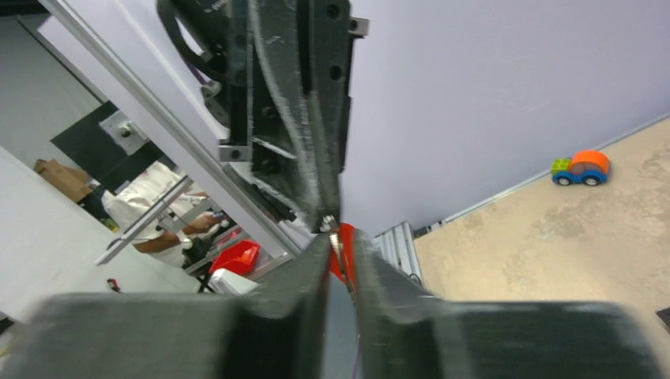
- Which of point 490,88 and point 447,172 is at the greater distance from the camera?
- Of the two, point 490,88 and point 447,172, the farther is point 447,172.
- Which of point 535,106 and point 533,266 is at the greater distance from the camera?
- Of the two, point 535,106 and point 533,266, the farther is point 535,106.
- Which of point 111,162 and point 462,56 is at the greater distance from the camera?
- Of the two, point 111,162 and point 462,56, the farther is point 111,162.
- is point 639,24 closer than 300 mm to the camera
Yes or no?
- no
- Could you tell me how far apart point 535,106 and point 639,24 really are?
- The segment joining point 535,106 and point 639,24 has a length of 222 mm.
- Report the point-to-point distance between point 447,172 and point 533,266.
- The distance separating point 447,172 and point 533,266 is roughly 296 mm.
